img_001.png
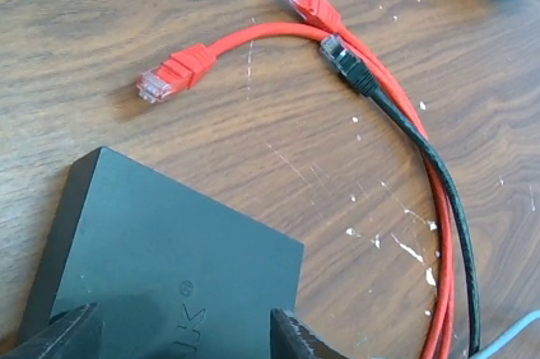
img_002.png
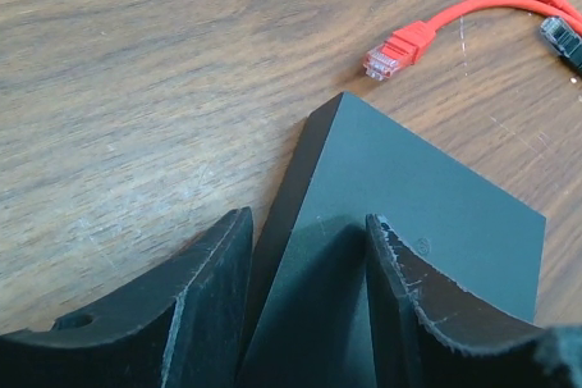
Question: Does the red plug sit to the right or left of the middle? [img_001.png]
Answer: left

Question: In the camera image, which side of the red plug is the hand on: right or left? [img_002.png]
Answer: left

